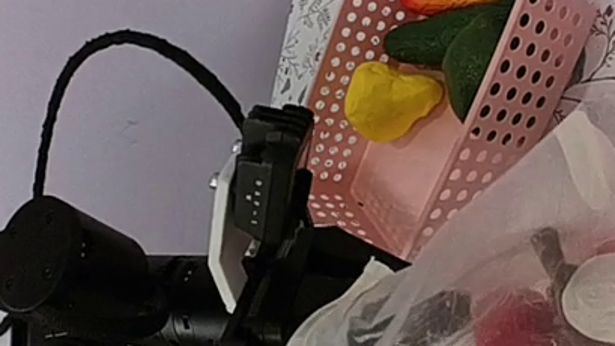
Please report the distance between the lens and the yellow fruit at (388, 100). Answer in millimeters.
423 mm
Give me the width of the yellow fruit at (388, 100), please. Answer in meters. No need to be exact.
0.07 m
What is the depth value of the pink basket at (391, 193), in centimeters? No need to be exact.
48 cm
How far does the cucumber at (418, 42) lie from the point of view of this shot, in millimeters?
405 mm
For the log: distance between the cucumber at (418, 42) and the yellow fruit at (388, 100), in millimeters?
54 mm
